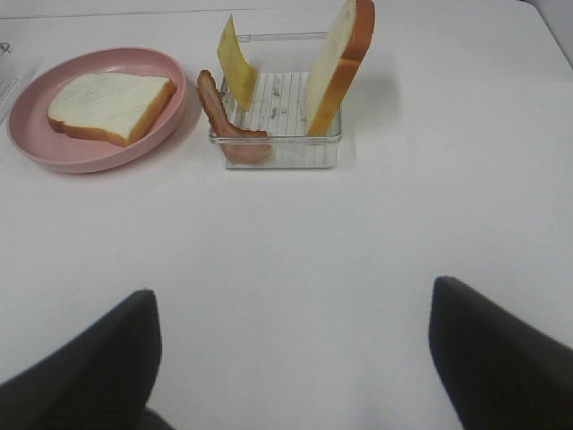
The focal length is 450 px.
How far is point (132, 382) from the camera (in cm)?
10.0
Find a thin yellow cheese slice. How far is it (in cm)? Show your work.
Pixel: (239, 72)
Endpoints: (222, 33), (252, 99)
Apparent size = sqrt((252 - 222)**2 + (99 - 33)**2) = 72 px
True size ~ 8.6 cm
Distance from the camera = focal length * true size / apparent size = 450 * 8.6 / 72 = 53.8 cm
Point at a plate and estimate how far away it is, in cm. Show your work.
Pixel: (60, 152)
Endpoints: (12, 140), (186, 82)
Apparent size = sqrt((186 - 12)**2 + (140 - 82)**2) = 183 px
True size ~ 20.1 cm
Distance from the camera = focal length * true size / apparent size = 450 * 20.1 / 183 = 49.4 cm
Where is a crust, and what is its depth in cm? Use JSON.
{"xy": [351, 58], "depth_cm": 41.5}
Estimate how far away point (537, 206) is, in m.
0.424
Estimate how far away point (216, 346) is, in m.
0.358
